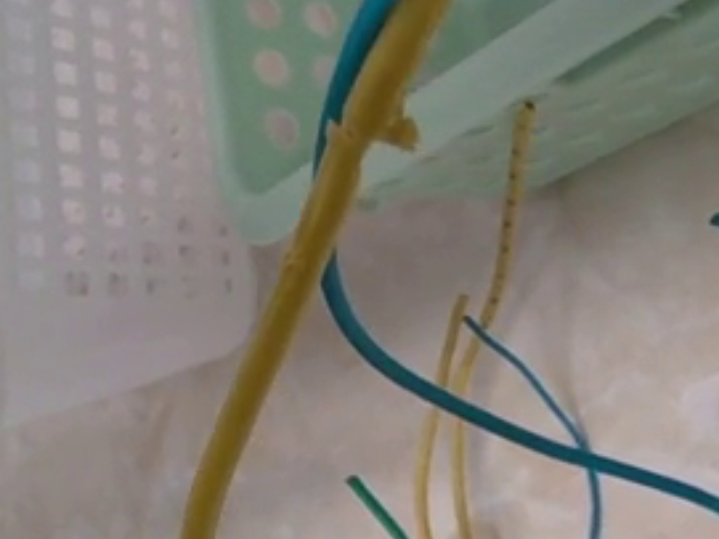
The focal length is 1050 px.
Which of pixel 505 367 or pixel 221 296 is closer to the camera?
pixel 505 367

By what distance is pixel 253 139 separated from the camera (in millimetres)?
231

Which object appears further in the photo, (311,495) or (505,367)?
(311,495)

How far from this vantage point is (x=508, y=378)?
274 millimetres

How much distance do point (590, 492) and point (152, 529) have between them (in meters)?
0.240

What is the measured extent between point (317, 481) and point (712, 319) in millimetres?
163

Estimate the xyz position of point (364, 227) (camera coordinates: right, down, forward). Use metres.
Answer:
(0.002, -0.013, 0.326)

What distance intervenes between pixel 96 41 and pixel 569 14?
0.698ft

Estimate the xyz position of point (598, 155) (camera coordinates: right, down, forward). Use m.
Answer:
(0.057, -0.027, 0.242)

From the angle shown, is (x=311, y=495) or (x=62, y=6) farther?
(x=311, y=495)

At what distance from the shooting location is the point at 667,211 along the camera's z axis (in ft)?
0.761

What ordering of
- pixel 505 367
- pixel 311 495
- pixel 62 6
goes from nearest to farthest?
1. pixel 505 367
2. pixel 62 6
3. pixel 311 495

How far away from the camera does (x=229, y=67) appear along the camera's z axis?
0.233 meters

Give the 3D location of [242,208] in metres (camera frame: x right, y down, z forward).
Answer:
(-0.023, -0.013, 0.220)

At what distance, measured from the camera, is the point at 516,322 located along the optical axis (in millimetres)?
272

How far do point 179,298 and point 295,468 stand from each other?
7.0cm

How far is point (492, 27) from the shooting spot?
0.903 feet

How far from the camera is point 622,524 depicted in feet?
0.798

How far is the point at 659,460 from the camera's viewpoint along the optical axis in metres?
0.234

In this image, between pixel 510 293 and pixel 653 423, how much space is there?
0.182 ft

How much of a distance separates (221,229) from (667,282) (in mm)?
172

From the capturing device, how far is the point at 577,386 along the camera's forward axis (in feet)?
0.836

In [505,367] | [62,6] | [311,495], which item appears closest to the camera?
[505,367]
